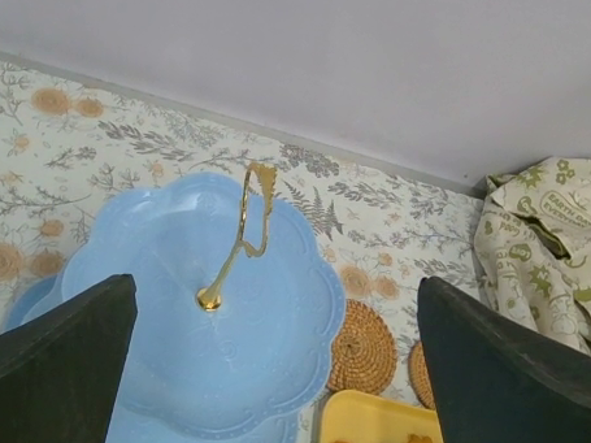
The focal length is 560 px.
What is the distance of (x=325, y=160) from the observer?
71.8 cm

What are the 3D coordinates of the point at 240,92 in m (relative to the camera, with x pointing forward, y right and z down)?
(0.679, -0.067, -0.157)

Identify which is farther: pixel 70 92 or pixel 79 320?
pixel 70 92

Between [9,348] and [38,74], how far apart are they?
1.981 ft

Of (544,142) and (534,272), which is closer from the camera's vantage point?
(534,272)

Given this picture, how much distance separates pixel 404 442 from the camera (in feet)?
1.772

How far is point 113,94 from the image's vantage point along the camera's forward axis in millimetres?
642

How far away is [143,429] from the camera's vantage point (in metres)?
0.349

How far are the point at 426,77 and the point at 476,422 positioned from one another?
60.3cm

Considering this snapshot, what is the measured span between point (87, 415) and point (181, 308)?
19.6 cm

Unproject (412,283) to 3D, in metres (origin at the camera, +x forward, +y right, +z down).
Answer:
(0.659, 0.137, 0.073)

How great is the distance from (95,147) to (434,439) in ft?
1.507

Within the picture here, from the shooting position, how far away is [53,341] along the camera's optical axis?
0.320 ft

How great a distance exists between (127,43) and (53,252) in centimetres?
25.6

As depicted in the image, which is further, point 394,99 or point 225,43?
point 394,99

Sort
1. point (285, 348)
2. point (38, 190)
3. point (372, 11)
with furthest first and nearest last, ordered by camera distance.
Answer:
point (372, 11) → point (38, 190) → point (285, 348)

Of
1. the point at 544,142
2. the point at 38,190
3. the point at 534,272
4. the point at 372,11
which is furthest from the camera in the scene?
the point at 544,142

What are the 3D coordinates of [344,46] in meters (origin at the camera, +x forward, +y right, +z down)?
(0.622, 0.055, -0.196)

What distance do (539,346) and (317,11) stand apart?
0.546 meters

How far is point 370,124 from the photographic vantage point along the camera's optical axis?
722 mm

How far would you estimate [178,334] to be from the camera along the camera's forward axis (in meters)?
0.302

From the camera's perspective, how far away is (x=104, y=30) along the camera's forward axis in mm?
604

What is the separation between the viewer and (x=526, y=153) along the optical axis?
770 mm
